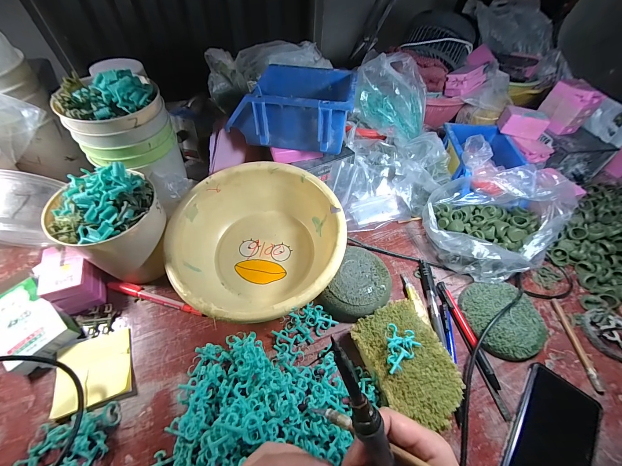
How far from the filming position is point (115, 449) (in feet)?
0.908

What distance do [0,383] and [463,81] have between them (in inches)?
33.41

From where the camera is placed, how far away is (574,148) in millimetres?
490

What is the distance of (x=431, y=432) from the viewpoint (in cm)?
22.2

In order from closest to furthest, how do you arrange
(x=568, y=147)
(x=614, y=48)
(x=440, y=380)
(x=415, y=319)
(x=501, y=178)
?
(x=614, y=48), (x=440, y=380), (x=415, y=319), (x=501, y=178), (x=568, y=147)

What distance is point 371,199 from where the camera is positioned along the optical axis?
1.584ft

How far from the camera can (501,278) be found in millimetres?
392

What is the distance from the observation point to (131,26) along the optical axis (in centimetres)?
89.0

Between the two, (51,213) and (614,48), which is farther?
(51,213)

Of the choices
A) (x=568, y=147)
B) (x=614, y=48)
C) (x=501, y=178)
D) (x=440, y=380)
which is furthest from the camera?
(x=568, y=147)

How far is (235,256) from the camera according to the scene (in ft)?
1.338

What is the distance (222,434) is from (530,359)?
381 millimetres

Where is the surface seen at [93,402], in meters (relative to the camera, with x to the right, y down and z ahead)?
(-0.237, 0.185, 0.293)

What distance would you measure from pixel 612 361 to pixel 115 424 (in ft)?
2.002

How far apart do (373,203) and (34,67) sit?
105.0 cm

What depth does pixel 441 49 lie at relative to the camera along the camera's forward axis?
56.0 cm

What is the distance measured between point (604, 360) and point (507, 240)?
0.619 feet

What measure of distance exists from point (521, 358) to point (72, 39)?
4.472 ft

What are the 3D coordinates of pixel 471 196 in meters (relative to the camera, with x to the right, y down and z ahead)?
(0.271, -0.061, 0.453)

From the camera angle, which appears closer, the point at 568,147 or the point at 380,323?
the point at 380,323

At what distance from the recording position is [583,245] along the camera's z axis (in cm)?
42.4

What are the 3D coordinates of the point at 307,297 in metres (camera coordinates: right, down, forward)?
(-0.004, 0.073, 0.300)

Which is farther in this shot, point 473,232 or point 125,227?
point 473,232
